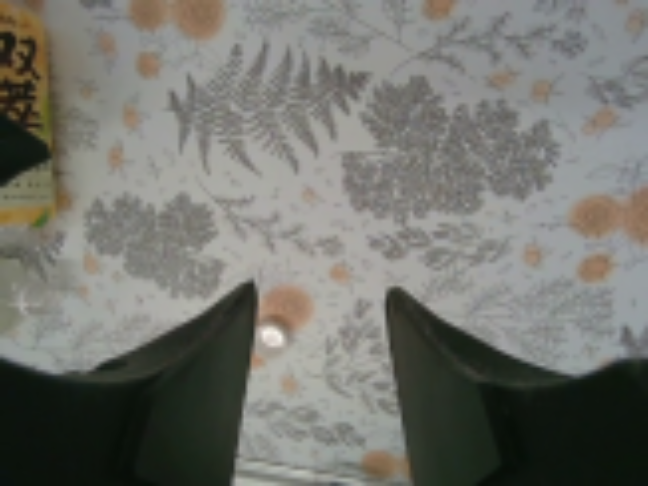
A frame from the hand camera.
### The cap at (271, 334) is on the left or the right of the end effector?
Left.

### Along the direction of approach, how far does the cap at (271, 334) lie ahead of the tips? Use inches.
Around 2.9 inches.

